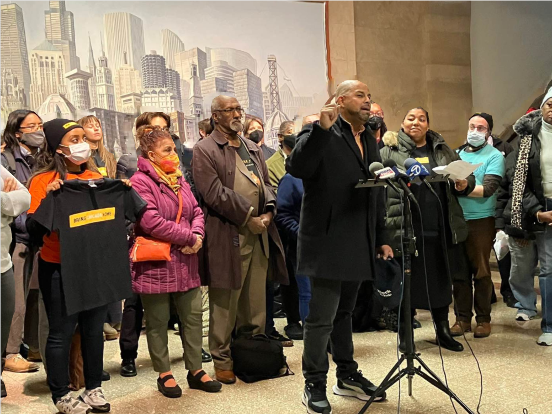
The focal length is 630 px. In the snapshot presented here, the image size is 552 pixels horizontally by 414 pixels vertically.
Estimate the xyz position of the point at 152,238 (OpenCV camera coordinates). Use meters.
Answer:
(-0.71, 0.18, 3.61)

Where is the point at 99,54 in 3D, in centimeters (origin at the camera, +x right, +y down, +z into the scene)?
(-193, -167, 686)

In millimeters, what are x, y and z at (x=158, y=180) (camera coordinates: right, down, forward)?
(-691, -154, 3686)

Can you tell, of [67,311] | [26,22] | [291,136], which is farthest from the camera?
[26,22]

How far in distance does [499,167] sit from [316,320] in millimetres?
2502

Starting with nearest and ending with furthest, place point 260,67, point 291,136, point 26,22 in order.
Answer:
1. point 291,136
2. point 26,22
3. point 260,67

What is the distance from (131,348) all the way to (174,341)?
80cm

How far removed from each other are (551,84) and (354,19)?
9.67 ft

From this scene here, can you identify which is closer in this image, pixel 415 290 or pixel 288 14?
pixel 415 290

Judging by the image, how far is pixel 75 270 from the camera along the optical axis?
127 inches

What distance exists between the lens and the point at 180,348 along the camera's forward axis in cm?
475

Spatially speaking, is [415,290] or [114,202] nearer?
[114,202]

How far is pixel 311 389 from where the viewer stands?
3.34m

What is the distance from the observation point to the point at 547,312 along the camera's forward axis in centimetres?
466

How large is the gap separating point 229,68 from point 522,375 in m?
5.07

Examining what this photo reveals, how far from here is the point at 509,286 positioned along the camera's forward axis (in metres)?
6.04

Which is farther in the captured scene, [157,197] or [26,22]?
[26,22]

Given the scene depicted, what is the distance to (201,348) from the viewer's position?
3.79m

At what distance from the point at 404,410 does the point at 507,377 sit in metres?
0.91

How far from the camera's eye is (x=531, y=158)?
4.70m

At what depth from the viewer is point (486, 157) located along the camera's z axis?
5035mm

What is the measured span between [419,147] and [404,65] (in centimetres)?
443

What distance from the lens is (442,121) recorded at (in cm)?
884
